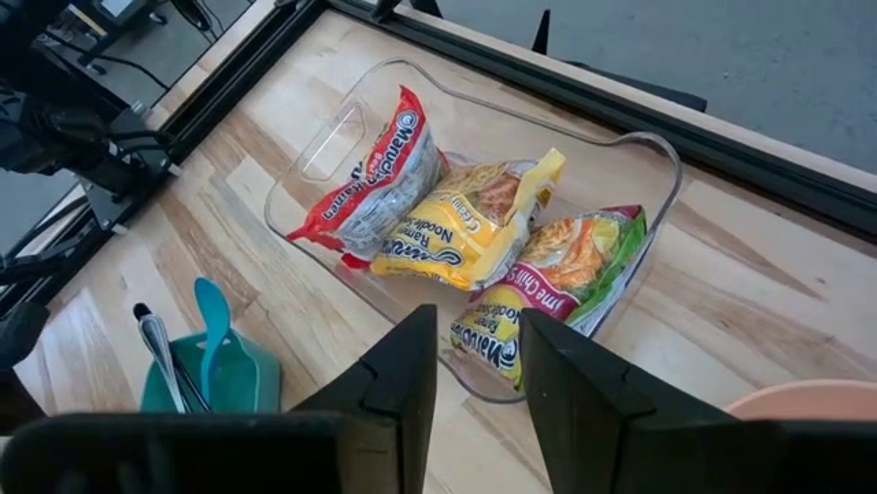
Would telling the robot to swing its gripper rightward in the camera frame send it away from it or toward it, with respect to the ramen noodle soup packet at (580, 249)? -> toward it
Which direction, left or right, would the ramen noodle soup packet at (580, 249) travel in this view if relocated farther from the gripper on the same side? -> right
